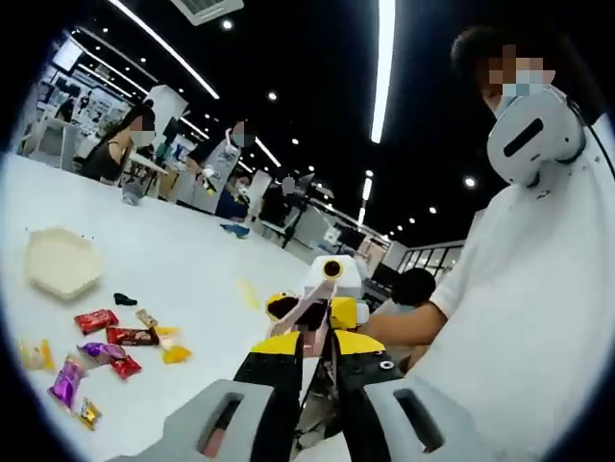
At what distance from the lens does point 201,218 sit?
1.179 metres

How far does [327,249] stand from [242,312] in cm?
508.0

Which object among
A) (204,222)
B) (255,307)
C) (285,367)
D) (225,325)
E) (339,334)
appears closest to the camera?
(285,367)

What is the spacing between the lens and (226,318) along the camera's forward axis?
434 millimetres

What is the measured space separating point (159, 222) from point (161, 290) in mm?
481

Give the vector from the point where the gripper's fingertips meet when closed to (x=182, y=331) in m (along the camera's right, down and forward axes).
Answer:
(-0.244, 0.128, 0.171)

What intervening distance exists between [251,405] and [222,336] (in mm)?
393

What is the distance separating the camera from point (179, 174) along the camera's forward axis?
364.0 centimetres

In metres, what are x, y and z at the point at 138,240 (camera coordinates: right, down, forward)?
(-0.540, 0.011, 0.460)

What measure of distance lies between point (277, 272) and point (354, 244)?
118.77 inches

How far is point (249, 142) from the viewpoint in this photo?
1466 millimetres

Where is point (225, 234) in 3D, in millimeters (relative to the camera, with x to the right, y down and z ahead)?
(-547, -14, 1190)

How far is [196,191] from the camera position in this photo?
1.312m

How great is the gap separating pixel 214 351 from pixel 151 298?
0.174 m

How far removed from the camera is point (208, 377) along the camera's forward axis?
9.28 inches

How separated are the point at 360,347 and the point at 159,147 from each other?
4.165m

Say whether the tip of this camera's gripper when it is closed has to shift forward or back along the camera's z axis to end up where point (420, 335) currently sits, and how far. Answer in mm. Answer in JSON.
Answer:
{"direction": "forward", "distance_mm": 203}

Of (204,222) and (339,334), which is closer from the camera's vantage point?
(339,334)

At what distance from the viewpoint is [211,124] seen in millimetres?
4648

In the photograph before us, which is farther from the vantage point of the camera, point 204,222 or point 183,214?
point 204,222

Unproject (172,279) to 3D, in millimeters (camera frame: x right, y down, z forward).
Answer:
(-361, 110, 425)

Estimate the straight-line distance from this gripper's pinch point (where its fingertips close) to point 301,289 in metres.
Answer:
0.906

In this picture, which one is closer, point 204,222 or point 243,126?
point 204,222

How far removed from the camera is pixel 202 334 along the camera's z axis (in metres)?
0.327

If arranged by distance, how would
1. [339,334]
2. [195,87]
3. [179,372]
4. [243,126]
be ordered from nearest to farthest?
[339,334]
[179,372]
[243,126]
[195,87]

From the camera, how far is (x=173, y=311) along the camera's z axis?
12.93 inches

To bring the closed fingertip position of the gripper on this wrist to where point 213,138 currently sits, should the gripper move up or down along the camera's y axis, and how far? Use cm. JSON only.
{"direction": "up", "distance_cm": 78.5}
